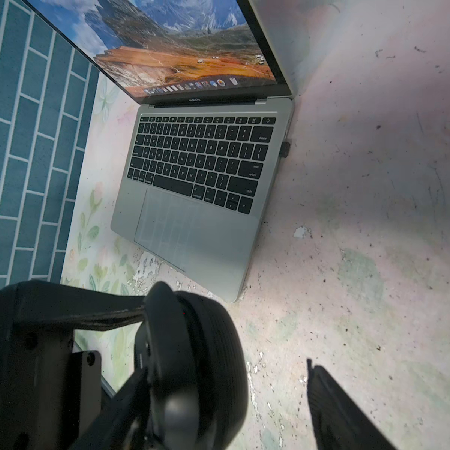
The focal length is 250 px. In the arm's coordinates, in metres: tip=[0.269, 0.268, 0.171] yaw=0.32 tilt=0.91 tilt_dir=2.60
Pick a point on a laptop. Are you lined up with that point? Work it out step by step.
Laptop: at (187, 55)
Where the gripper would land if it went straight down: (343, 325)
Error right in the image ≈ -0.110 m
Error up in the image ≈ 0.250 m
Image right, in the arm's axes = (cos(yaw), sin(yaw)) = (cos(0.32), sin(0.32)) = (0.949, 0.315)
Image up, in the arm's axes = (-sin(yaw), cos(yaw)) = (-0.315, 0.949)
Move = error right * image right + error up * image up = -0.110 * (0.949, 0.315) + 0.250 * (-0.315, 0.949) = (-0.183, 0.203) m
New position = tip + move = (0.269, 0.268) + (-0.183, 0.203) = (0.086, 0.471) m
Distance to move = sqrt((-0.183)^2 + 0.203^2) = 0.273 m
Lined up (within 0.02 m)? 0.273 >= 0.02, so no
